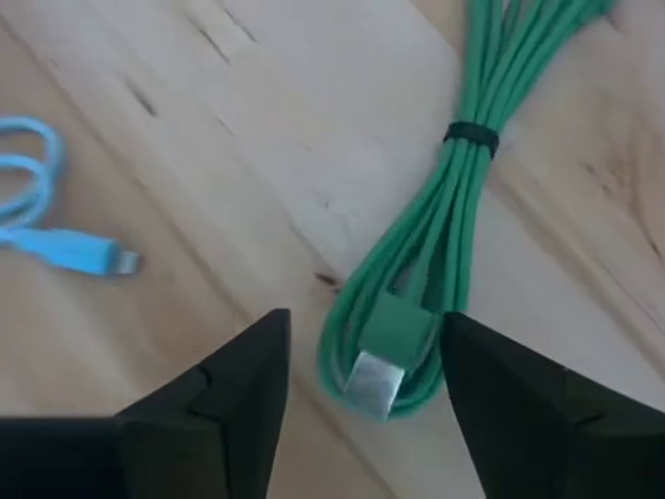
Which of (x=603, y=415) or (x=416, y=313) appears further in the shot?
(x=416, y=313)

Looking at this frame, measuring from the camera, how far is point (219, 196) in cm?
12.8

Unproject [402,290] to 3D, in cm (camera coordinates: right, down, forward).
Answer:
(1.9, 1.1, 12.1)

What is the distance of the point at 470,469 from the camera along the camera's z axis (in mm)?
122

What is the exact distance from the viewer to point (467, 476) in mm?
122

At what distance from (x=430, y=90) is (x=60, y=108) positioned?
0.11 metres

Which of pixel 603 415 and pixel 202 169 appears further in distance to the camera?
pixel 202 169

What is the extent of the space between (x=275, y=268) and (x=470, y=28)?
0.09 meters

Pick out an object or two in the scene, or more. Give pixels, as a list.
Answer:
- green cable (437, 237)

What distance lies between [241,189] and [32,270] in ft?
0.20

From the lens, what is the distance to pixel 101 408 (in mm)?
120

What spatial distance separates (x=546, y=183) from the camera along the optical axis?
133 millimetres

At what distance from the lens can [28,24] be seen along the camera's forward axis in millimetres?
132

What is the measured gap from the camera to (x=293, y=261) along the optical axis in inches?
4.98

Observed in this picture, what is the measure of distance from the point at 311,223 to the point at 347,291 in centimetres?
2.2

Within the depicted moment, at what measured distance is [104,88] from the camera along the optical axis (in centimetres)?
13.0

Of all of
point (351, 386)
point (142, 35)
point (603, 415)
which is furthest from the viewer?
point (142, 35)

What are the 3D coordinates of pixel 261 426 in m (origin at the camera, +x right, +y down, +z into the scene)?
(-0.012, 0.031, 0.078)
